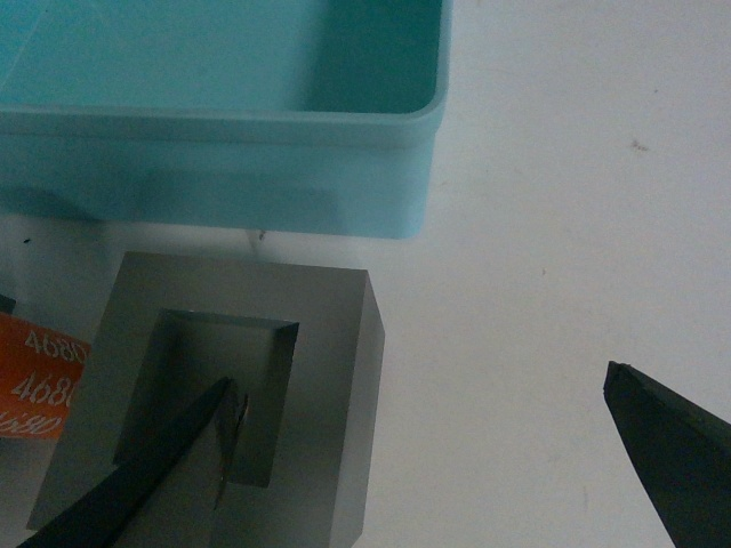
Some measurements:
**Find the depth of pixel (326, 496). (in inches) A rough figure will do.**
Estimated at 5in.

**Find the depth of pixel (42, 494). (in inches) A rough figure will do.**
Estimated at 5in.

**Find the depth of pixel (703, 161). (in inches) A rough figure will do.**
Estimated at 9in.

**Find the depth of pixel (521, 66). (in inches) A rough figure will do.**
Estimated at 10in.

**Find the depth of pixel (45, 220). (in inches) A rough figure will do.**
Estimated at 11in.

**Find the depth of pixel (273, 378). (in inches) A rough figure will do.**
Estimated at 6in.

